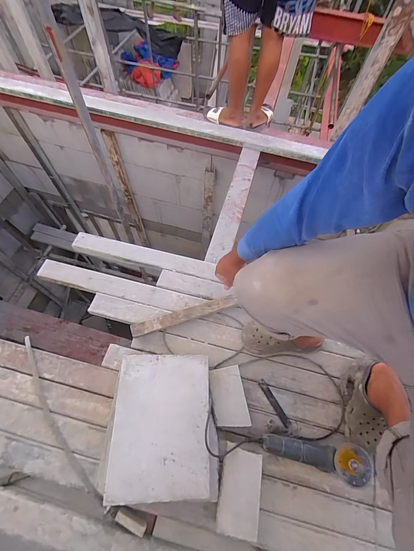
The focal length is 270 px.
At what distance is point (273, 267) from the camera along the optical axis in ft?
1.73

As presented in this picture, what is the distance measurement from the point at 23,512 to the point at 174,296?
724 mm

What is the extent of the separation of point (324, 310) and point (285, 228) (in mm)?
173

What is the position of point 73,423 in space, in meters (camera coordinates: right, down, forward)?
(-0.409, 0.455, 0.869)

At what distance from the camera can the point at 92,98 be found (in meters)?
1.63

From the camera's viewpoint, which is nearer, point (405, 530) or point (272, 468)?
point (405, 530)

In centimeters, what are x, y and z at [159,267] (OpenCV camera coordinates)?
(-19.5, -3.4, 111.5)

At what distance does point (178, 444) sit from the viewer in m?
0.77

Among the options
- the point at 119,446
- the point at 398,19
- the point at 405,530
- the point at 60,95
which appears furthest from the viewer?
the point at 60,95

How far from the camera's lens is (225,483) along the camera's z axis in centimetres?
78.1

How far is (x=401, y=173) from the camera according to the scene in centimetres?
24.6

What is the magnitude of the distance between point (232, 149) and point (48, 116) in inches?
55.93

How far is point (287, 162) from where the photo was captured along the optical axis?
1.70 meters

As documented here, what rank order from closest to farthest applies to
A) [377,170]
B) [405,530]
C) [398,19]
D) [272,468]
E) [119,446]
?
1. [377,170]
2. [405,530]
3. [119,446]
4. [272,468]
5. [398,19]

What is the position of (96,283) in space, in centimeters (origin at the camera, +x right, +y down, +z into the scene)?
(-43.0, 2.9, 107.1)

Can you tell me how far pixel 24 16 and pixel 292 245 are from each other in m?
2.35

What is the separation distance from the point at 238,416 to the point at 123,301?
56.6cm

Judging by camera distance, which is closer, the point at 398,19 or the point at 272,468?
the point at 272,468

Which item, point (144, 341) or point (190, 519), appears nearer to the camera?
point (190, 519)

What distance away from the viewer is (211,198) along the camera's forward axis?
219.0cm

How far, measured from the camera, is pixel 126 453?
0.74 meters

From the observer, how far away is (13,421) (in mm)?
861

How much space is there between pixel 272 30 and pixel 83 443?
70.07 inches
